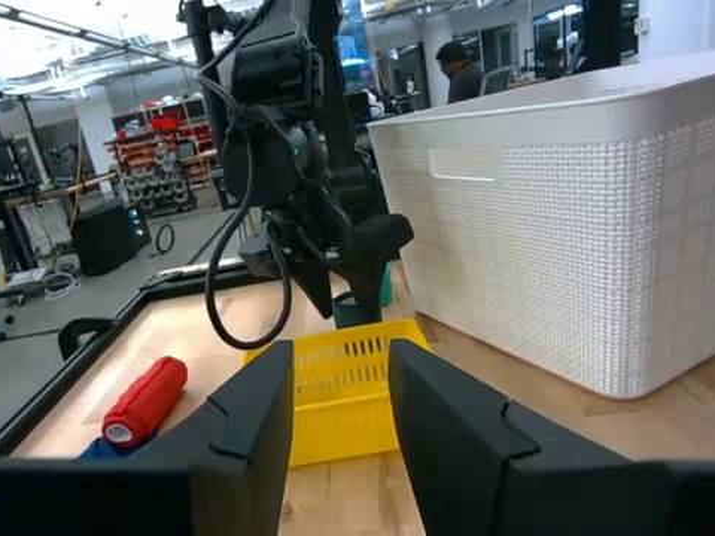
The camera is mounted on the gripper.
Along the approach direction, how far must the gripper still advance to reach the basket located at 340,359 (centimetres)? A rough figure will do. 28 cm
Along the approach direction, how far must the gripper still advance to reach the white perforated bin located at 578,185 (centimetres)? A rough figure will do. 20 cm
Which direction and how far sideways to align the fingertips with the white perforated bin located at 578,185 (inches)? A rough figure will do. Right 6 in
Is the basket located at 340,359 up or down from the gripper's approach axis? Down
